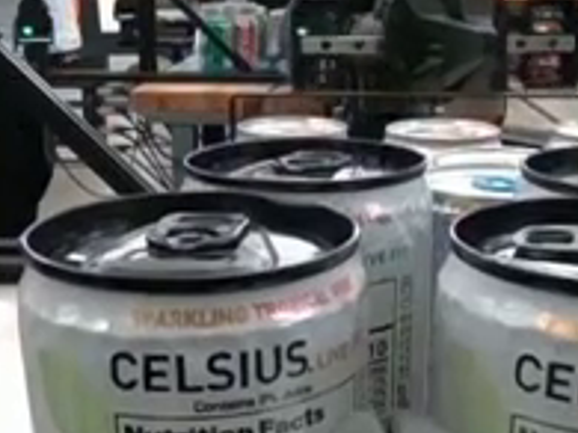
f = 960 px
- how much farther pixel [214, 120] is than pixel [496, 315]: 202.9 cm
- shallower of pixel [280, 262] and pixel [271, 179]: pixel [280, 262]
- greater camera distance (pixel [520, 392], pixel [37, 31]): pixel [37, 31]
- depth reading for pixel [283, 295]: 13.8 cm
